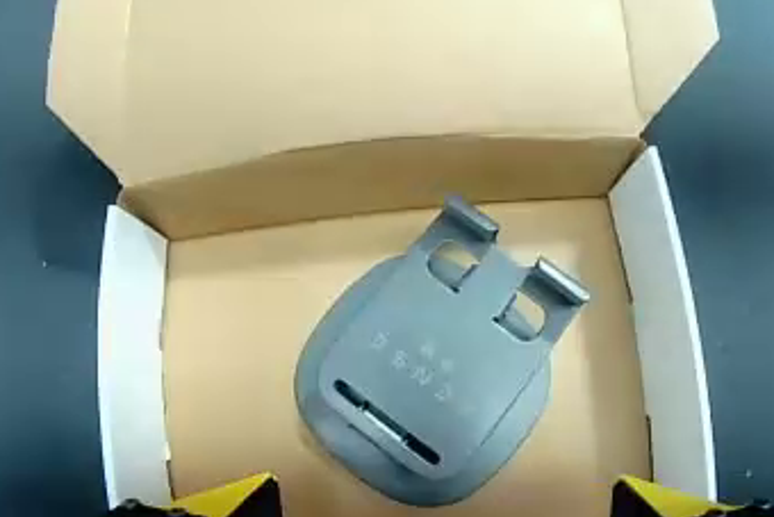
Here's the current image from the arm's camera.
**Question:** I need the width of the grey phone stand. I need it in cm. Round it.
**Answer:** Approximately 8 centimeters.

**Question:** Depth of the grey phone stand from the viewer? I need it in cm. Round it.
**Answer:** Approximately 15 centimeters.

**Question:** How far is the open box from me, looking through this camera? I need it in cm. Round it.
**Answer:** Approximately 15 centimeters.

